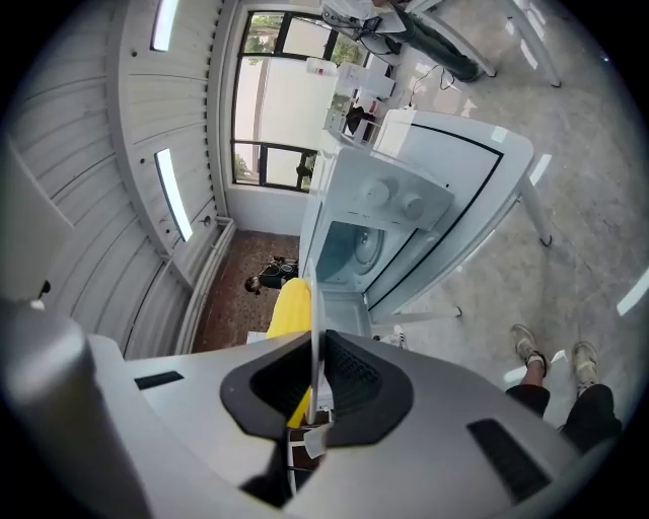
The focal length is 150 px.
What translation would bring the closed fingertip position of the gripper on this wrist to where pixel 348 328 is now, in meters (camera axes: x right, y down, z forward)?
(0.086, 0.180, 0.366)

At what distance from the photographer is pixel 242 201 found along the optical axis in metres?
3.227

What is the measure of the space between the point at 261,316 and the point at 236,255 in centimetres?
159.6

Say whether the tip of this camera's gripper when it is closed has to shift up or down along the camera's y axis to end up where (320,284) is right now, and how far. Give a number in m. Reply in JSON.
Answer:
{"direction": "down", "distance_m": 0.040}

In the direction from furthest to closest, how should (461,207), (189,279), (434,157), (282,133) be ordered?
(282,133) → (189,279) → (434,157) → (461,207)

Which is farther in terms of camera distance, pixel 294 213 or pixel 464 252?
pixel 294 213

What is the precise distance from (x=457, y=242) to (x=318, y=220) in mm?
293

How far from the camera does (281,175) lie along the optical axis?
3178 millimetres

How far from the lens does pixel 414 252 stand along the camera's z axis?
14.24 inches

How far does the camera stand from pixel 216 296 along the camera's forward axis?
252.3 cm

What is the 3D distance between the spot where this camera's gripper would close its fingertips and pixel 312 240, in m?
0.272

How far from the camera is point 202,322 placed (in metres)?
2.135

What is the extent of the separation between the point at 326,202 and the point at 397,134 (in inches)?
18.70

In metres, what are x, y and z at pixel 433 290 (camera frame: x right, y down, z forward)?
(0.855, 0.254, 1.039)

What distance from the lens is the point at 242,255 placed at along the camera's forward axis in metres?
3.309

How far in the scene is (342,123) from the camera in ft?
6.676

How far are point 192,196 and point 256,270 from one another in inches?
75.72

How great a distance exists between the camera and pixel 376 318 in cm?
50.6

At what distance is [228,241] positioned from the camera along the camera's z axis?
333.5cm

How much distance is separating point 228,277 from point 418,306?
326.2 centimetres

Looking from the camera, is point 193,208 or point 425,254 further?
point 193,208

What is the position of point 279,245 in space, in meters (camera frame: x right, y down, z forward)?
(-1.132, -0.308, 3.777)

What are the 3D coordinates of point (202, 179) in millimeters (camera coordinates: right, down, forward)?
(-2344, -1505, 2301)

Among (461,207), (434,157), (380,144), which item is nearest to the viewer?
(461,207)

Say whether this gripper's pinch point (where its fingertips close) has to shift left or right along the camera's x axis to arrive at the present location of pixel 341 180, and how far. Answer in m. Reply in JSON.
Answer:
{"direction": "right", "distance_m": 0.033}

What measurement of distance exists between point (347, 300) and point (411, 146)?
1.794ft

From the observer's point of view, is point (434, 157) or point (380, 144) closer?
point (434, 157)
